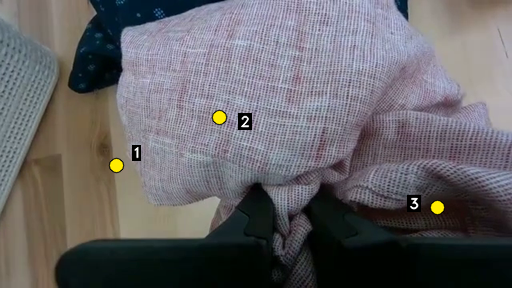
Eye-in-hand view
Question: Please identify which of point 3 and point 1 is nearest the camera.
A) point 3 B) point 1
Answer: A) point 3

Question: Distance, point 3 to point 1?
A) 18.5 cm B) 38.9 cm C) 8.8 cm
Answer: A) 18.5 cm

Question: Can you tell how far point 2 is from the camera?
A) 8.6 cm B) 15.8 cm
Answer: A) 8.6 cm

